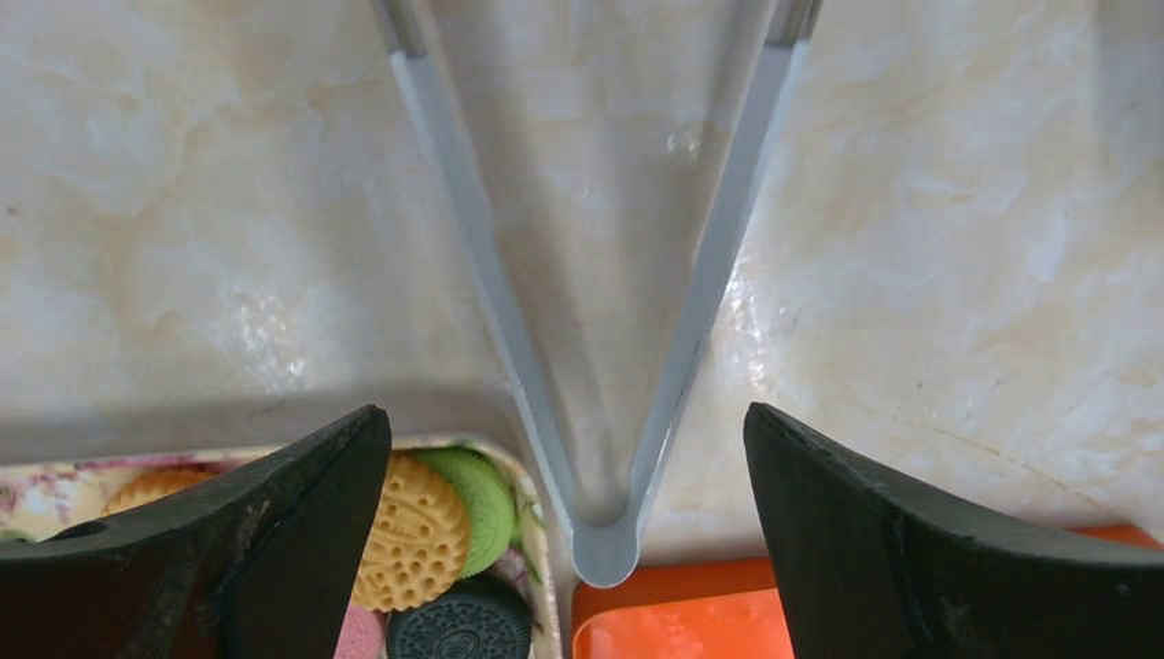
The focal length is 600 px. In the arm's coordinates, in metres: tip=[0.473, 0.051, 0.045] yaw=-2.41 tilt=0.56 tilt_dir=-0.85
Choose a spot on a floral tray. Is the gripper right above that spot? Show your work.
Floral tray: at (54, 493)
Where the gripper would land: (567, 380)
Gap right in the image ≈ -0.153 m
Gap up in the image ≈ -0.036 m
Image right, in the arm's axes = (cos(yaw), sin(yaw)) = (cos(-2.41), sin(-2.41)) = (-0.744, -0.668)
Image up, in the arm's axes = (-sin(yaw), cos(yaw)) = (0.668, -0.744)
Move = gap right * image right + gap up * image up = -0.153 * (-0.744, -0.668) + (-0.036) * (0.668, -0.744) = (0.090, 0.129) m
Goal = tip + move = (0.473, 0.051) + (0.090, 0.129) = (0.563, 0.180) m
Length of the move = sqrt(0.090^2 + 0.129^2) = 0.157 m
Lined up (within 0.02 m)? 0.157 >= 0.02, so no
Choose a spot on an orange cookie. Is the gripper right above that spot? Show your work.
Orange cookie: at (417, 536)
Where the gripper would land: (567, 380)
Gap right in the image ≈ -0.040 m
Gap up in the image ≈ -0.037 m
Image right, in the arm's axes = (cos(yaw), sin(yaw)) = (cos(-2.41), sin(-2.41)) = (-0.744, -0.668)
Image up, in the arm's axes = (-sin(yaw), cos(yaw)) = (0.668, -0.744)
Move = gap right * image right + gap up * image up = -0.040 * (-0.744, -0.668) + (-0.037) * (0.668, -0.744) = (0.005, 0.054) m
Goal = tip + move = (0.473, 0.051) + (0.005, 0.054) = (0.478, 0.105) m
Length of the move = sqrt(0.005^2 + 0.054^2) = 0.054 m
Lined up (within 0.02 m)? 0.054 >= 0.02, so no
